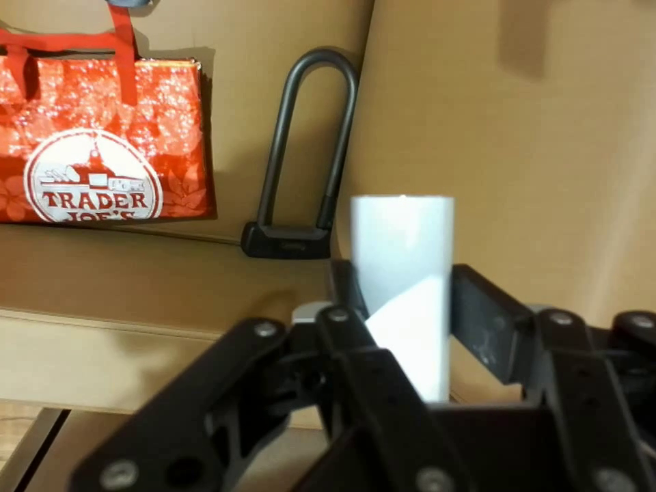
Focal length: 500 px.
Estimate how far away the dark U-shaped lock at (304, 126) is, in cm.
66.5
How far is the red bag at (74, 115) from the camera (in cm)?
59.7
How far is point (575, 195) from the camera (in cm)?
34.7
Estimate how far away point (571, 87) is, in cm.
33.7
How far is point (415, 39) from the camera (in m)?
0.517
